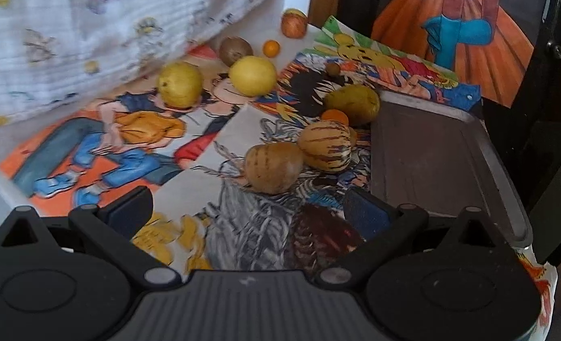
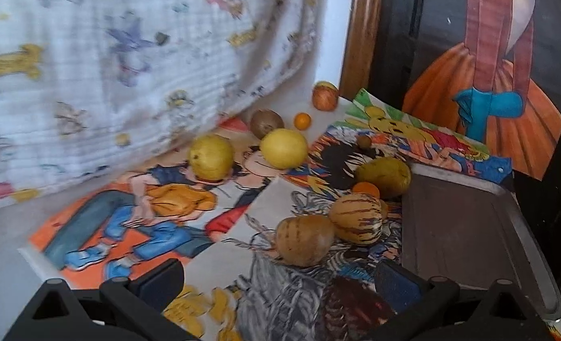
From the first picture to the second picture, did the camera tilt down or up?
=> up
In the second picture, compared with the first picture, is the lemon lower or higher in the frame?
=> lower
